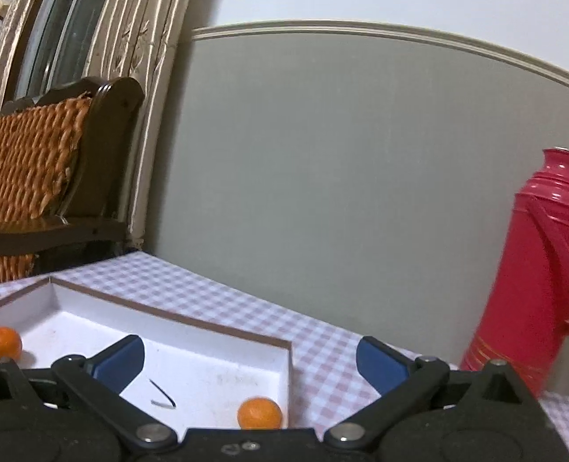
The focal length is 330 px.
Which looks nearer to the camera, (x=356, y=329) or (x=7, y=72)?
(x=356, y=329)

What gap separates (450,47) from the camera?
18.74 inches

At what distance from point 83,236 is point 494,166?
771mm

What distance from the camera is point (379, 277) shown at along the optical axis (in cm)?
55.3

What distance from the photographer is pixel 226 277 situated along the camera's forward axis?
679mm

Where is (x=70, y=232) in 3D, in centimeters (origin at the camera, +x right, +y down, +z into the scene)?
(-41.0, -0.6, 53.7)

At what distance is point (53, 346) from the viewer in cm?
28.1

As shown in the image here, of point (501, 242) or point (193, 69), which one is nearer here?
point (501, 242)

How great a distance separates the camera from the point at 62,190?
1.897 feet

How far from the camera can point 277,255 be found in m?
0.630

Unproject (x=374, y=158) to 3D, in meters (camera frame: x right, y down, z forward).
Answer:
(0.157, -0.127, 0.550)

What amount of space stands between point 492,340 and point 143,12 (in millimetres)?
1005

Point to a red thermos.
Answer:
(542,270)

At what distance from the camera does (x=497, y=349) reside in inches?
14.01

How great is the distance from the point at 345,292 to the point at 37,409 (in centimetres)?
56.1

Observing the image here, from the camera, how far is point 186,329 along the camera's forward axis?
1.171 ft

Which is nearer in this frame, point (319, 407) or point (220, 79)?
point (319, 407)

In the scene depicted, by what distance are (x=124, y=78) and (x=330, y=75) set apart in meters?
0.439
